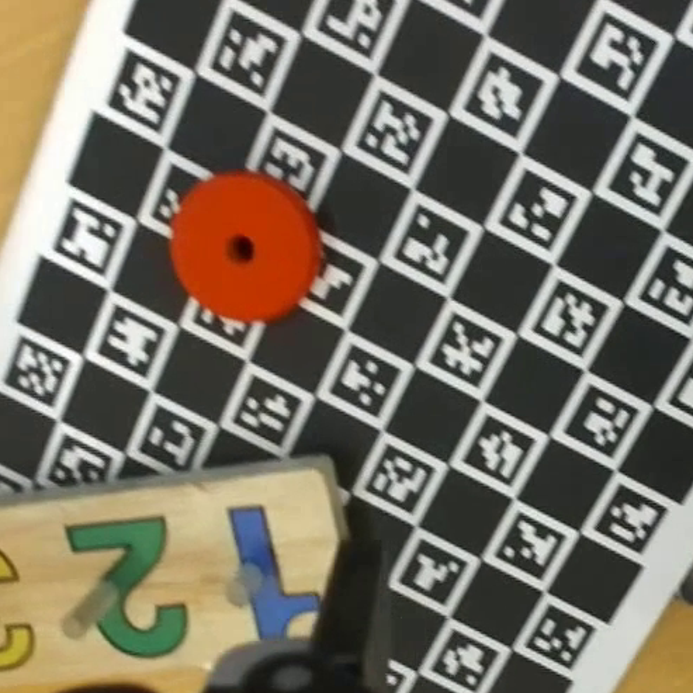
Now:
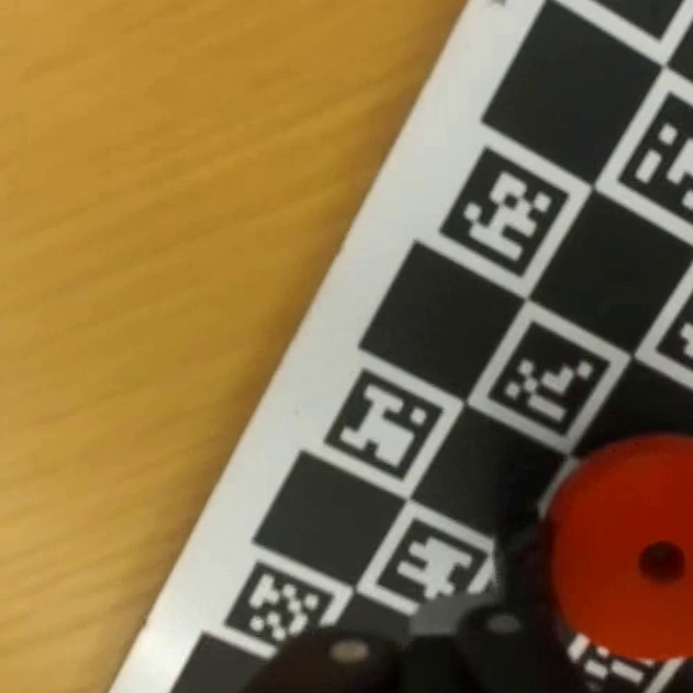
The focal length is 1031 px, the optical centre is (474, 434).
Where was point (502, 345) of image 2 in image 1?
[154, 180]
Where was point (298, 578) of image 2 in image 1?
[47, 348]
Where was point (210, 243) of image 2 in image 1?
out of view
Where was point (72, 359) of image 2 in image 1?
out of view
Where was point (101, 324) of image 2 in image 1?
out of view
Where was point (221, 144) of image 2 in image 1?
out of view
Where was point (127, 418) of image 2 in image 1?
out of view
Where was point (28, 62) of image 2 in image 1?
out of view
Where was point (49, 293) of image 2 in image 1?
out of view
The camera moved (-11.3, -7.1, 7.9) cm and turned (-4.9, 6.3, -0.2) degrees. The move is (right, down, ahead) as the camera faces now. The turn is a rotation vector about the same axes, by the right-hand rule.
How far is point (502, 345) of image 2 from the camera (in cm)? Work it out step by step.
In image 1: (154, 180)
Lens distortion: small
Without the rotation = (154, 180) rotated by (4.9, -6.3, 0.2) degrees = (15, 70)
Parallax in x = 15 - 502 = -487 px
Pixels from centre = 15 - 474 = -459 px
Depth = (focal length * move right - pixels from centre * move ahead) / parallax = (1031 * (-11.3) - (-459) * 7.9) / (-487) = (-11650.3 - (-3626.1)) / (-487) = -8024.2 / (-487) = 16.5 cm
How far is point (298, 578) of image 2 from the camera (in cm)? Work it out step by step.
In image 1: (47, 348)
Lens distortion: small
Without the rotation = (47, 348) rotated by (4.9, -6.3, 0.2) degrees = (-98, 249)
Parallax in x = -98 - 298 = -396 px
Pixels from centre = -98 - 474 = -572 px
Depth = (focal length * move right - pixels from centre * move ahead) / parallax = (1031 * (-11.3) - (-572) * 7.9) / (-396) = (-11650.3 - (-4518.8)) / (-396) = -7131.5 / (-396) = 18.0 cm
